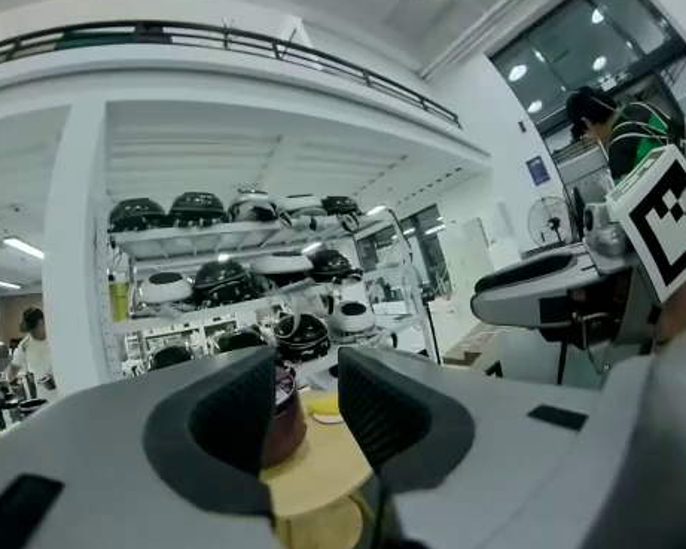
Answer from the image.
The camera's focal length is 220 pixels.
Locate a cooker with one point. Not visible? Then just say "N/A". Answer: (289, 417)
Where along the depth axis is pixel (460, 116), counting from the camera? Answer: Approximately 372 cm.
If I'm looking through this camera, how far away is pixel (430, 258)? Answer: It's roughly 552 cm from the lens.
